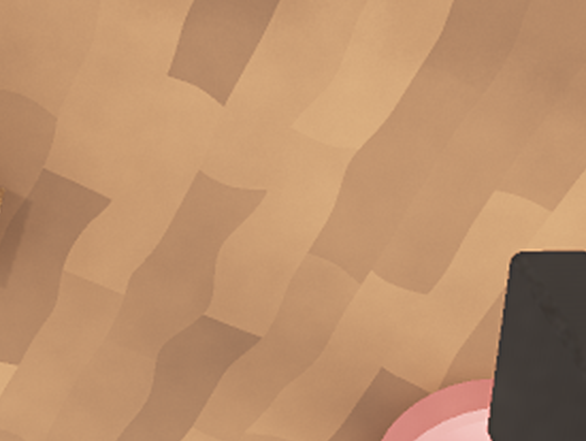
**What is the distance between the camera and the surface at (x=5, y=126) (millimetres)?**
~344 millimetres

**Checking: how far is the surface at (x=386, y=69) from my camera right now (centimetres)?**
~35.1 centimetres

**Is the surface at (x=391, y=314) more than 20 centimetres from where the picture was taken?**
yes

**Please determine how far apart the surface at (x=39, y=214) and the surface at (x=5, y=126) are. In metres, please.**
~0.037 metres

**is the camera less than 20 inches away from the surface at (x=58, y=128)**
yes

